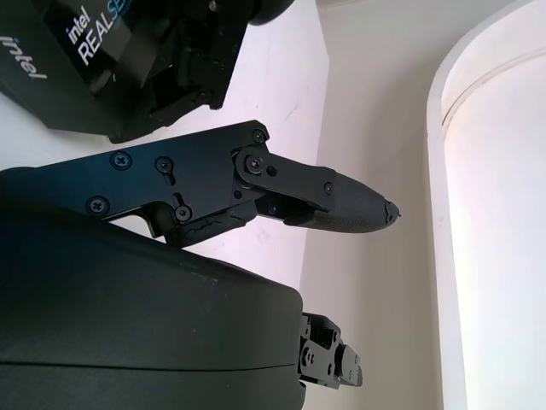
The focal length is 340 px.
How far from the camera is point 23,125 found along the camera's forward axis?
0.18m

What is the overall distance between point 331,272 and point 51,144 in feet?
2.10

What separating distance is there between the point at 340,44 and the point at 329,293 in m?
0.77

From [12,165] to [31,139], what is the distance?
0.058ft

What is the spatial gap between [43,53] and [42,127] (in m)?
0.06

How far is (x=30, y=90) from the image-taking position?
6.47 inches

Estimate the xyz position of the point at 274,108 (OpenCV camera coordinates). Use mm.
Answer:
(-10, -167, 572)

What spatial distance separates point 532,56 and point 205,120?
3.242 ft

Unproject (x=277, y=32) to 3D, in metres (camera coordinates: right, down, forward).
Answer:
(-0.005, -0.299, 0.576)

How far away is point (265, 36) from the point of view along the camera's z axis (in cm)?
52.1

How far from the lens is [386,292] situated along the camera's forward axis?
720mm

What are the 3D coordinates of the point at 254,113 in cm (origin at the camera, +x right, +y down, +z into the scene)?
(-3.7, -13.4, 48.5)

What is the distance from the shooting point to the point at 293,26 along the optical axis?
668 millimetres

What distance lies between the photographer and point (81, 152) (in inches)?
8.38

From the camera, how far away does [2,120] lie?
0.17m

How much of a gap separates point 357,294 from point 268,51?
1.688 ft

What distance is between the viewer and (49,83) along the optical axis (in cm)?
15.8

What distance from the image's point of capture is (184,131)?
0.32 metres
